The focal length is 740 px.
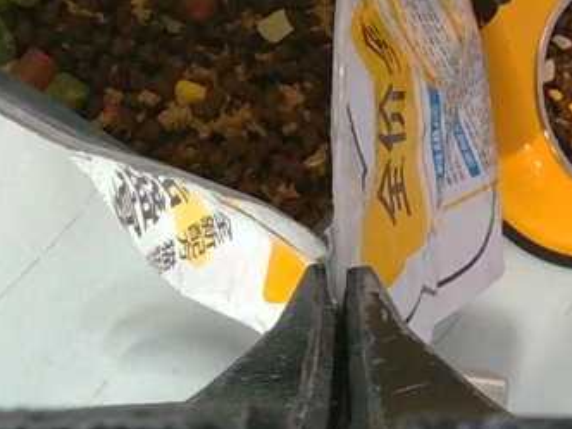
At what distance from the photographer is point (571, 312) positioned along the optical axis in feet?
1.48

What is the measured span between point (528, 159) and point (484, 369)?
0.13 m

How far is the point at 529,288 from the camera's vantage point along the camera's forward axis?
0.44 metres

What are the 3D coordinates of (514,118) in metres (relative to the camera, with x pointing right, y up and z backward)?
(0.126, 0.053, -0.399)

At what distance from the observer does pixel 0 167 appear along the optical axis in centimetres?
37.5

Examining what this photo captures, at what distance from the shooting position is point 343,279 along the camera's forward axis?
0.13m

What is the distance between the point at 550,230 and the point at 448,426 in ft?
1.36

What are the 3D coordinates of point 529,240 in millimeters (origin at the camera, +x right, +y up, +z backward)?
(146, -15, -434)

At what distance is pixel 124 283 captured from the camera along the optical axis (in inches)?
15.30

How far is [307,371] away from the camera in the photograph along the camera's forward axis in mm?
92

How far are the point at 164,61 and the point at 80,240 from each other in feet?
0.48

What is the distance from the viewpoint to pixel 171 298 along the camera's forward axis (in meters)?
0.39

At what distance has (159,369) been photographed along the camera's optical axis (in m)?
0.39

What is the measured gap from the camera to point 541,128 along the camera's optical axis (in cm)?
39.2

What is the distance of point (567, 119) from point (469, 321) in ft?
0.43

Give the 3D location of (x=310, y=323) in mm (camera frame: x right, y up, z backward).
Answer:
(4, -16, -109)
